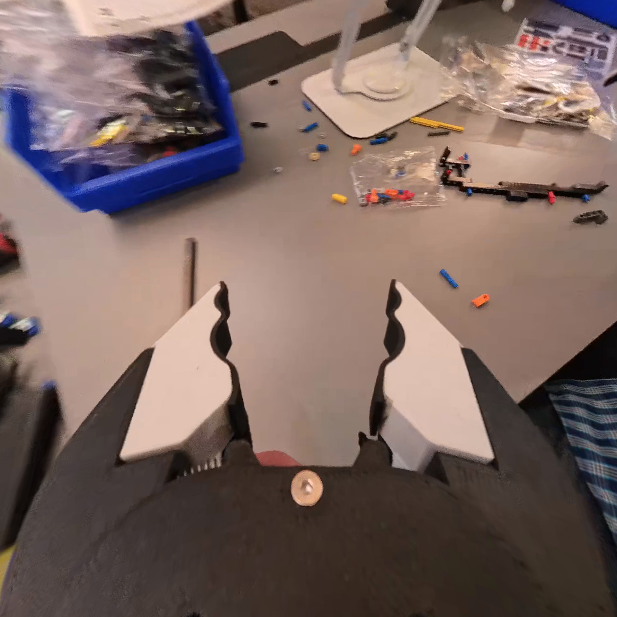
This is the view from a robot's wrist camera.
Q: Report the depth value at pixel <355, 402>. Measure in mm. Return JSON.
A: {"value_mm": 242}
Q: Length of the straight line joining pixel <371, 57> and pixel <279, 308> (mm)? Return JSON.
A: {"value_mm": 479}
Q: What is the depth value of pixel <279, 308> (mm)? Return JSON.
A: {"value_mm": 279}
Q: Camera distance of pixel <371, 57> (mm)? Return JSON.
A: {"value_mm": 441}
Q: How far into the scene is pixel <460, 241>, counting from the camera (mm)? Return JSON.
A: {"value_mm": 304}
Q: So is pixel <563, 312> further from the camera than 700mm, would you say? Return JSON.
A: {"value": false}
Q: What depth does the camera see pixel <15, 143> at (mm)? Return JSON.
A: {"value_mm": 243}
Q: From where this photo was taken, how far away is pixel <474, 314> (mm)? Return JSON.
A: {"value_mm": 270}
